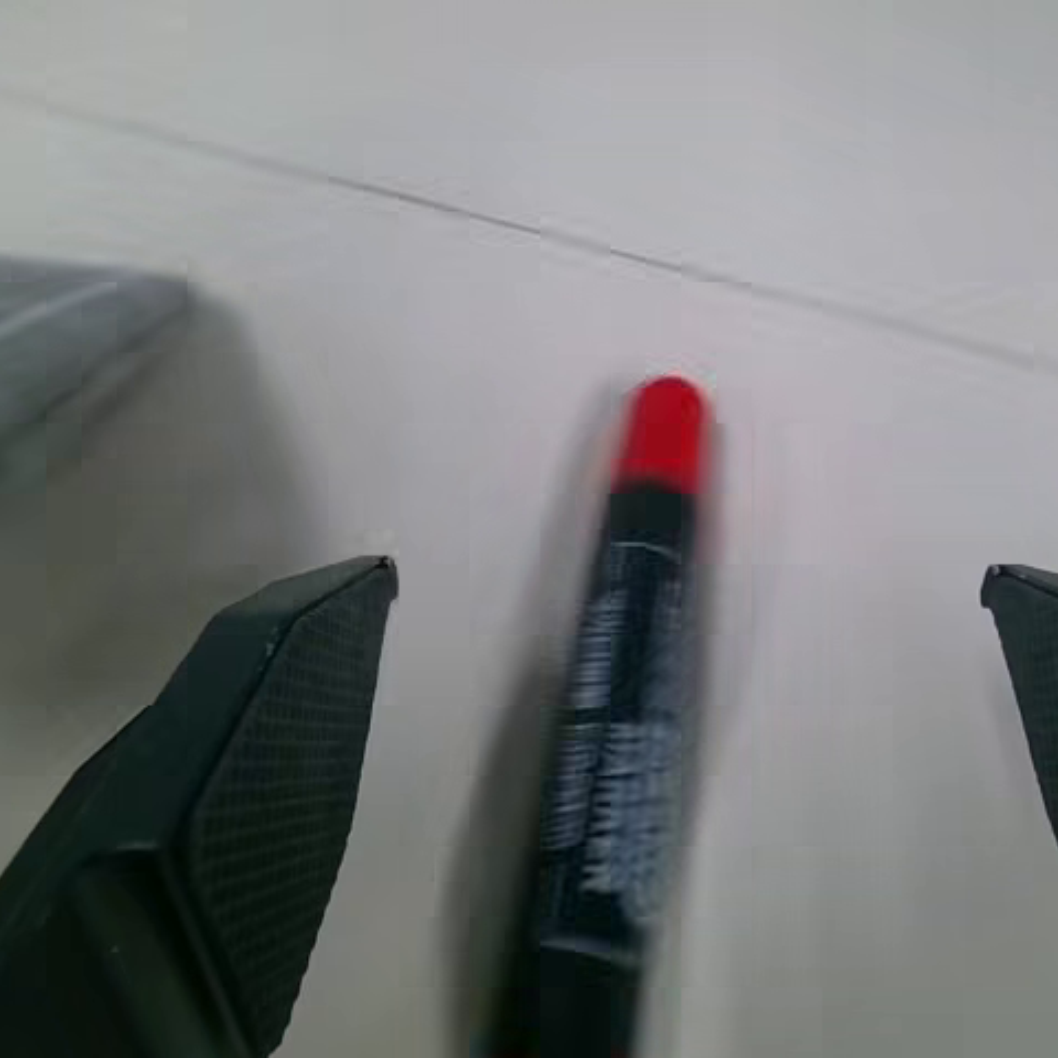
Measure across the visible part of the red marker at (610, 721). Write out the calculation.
True size ≈ 1.9 cm
Edge pixels: (560, 712), (685, 736)
Apparent size = √((685 − 560)² + (736 − 712)²) = 127 px
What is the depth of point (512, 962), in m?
0.105
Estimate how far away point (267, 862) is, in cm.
6.7
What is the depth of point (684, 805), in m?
0.122
